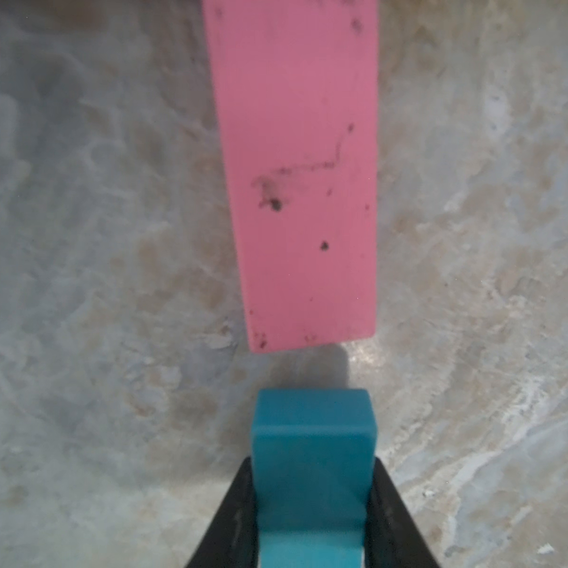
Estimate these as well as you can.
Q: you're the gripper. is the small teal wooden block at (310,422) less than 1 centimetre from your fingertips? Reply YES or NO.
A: NO
